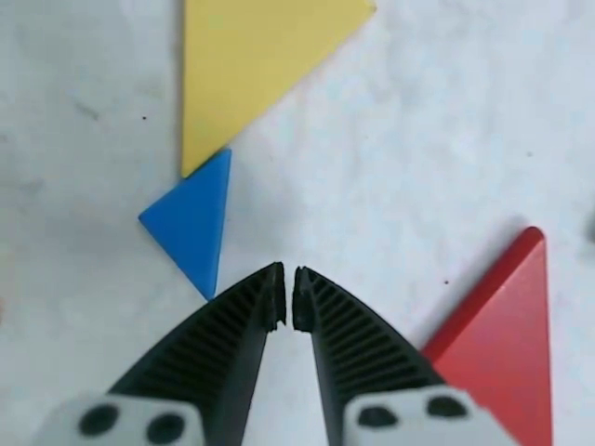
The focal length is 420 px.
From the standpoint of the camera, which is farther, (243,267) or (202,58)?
(243,267)

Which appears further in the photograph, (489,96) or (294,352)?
(294,352)

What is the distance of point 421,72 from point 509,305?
2.86 inches

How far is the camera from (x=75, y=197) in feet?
0.41

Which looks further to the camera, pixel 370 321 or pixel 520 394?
pixel 520 394

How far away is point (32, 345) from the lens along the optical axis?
0.14 meters

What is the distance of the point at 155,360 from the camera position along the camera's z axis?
0.09 m

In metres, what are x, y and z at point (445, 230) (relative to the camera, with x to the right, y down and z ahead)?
(0.041, 0.002, 0.126)

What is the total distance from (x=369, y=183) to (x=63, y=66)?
0.297 feet

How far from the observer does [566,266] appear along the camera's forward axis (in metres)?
0.13

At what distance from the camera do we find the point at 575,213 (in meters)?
0.12

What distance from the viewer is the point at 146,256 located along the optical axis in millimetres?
131

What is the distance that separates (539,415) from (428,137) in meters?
0.10

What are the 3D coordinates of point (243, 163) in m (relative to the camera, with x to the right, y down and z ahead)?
(-0.019, -0.017, 0.121)

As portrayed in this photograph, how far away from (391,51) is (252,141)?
4.5 cm

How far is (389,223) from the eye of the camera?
0.13 m

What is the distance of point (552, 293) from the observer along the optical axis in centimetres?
13.1

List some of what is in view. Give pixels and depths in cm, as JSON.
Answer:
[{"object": "small blue triangle", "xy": [194, 223], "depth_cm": 12.0}, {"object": "red triangle", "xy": [498, 345], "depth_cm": 13.0}, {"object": "yellow triangle", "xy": [252, 65], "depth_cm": 10.7}]
